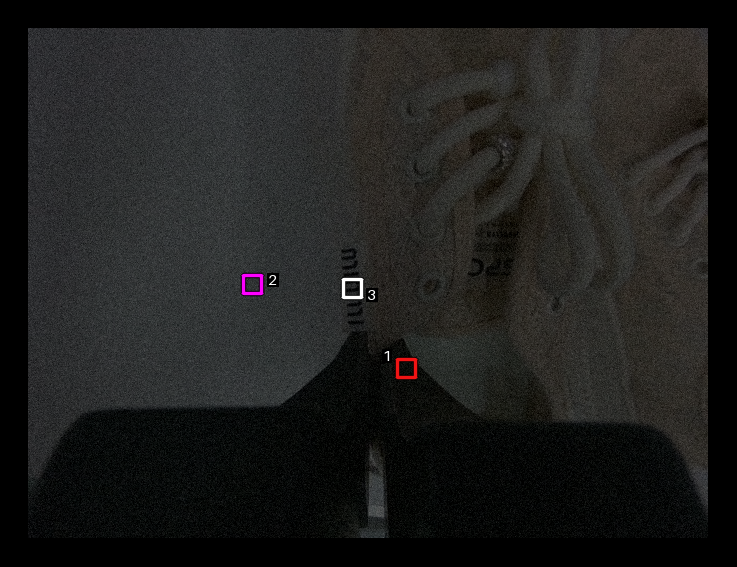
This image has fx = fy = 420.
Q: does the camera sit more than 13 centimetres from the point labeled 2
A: yes
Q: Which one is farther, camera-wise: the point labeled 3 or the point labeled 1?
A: point labeled 3
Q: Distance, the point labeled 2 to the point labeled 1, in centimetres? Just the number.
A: 12.4
